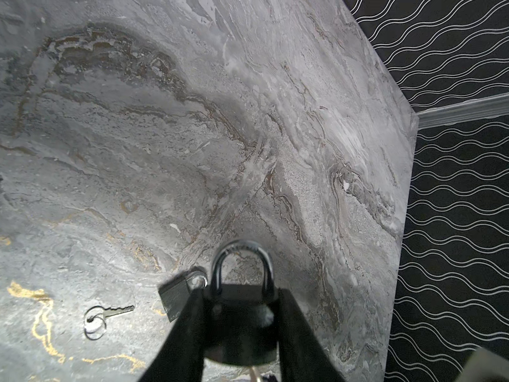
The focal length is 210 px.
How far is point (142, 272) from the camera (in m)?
0.213
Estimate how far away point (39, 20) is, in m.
0.171
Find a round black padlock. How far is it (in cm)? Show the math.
Pixel: (240, 307)
Endpoints: (205, 302), (277, 302)
Span in the image = 277 - 205 = 72 px
Actual span ≈ 2.9 cm
Distance from the camera = focal length · actual span / span in the image = 210 · 2.9 / 72 = 8.5 cm
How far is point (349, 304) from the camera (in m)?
0.417
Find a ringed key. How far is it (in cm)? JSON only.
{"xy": [96, 316], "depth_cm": 19.0}
